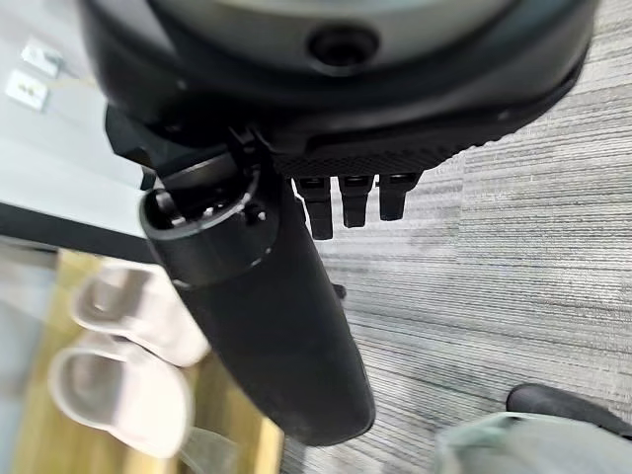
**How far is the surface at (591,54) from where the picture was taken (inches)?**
17.2 inches

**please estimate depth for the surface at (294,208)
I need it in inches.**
2.6 inches

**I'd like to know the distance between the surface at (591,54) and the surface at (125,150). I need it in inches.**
25.3 inches

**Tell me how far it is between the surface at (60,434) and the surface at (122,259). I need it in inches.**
13.2 inches

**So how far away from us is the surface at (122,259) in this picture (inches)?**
11.0 inches

